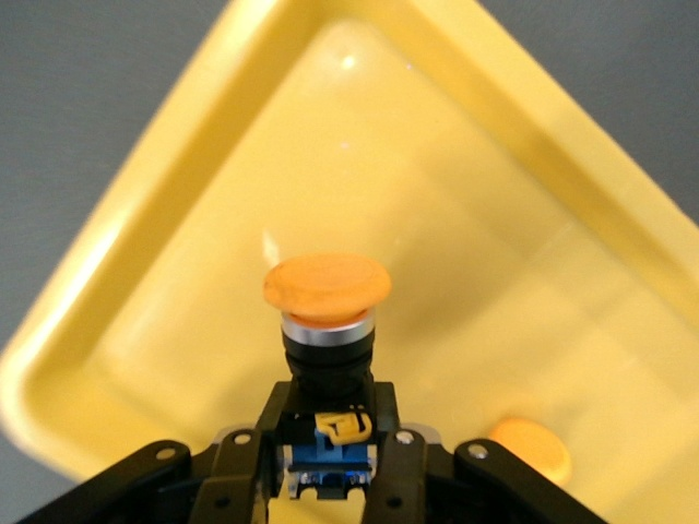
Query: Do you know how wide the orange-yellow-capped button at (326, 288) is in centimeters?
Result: 3.7 cm
